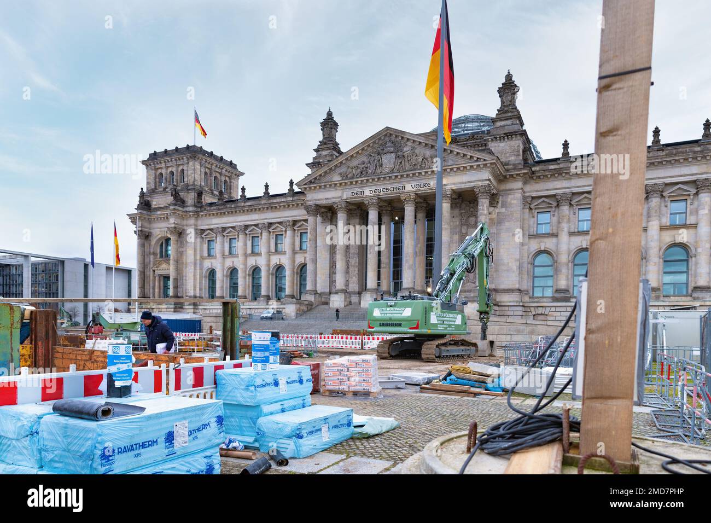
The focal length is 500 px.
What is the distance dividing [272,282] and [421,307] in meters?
38.2

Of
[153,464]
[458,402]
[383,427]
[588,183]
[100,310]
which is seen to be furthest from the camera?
[100,310]

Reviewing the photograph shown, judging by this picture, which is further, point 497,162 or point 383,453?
point 497,162

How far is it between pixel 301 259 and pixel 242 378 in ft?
160

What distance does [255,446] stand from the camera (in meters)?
7.39

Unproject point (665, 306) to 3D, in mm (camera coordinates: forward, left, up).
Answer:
(38031, -23724, -3413)

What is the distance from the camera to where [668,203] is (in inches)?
1575

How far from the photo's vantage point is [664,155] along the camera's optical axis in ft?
129

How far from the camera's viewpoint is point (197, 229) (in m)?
62.1

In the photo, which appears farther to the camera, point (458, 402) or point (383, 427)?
point (458, 402)

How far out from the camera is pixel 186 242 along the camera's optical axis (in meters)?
62.1

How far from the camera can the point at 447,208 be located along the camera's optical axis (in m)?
42.9

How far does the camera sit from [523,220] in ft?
145

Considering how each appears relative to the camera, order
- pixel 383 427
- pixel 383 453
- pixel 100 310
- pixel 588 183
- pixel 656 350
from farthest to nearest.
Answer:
pixel 100 310 > pixel 588 183 > pixel 656 350 > pixel 383 427 > pixel 383 453

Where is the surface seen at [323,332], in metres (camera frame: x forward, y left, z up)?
(38.78, 2.50, -5.57)

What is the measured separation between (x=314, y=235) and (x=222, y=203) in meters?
16.6

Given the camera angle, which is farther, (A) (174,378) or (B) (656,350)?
(B) (656,350)

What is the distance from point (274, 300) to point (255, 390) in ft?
163

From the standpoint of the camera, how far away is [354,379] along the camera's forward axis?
1312 cm

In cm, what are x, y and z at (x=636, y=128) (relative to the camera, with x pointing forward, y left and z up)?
(363, -206, 97)

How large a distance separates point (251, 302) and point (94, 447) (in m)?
54.6

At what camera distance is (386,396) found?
13484mm

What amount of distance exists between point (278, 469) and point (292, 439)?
537 millimetres
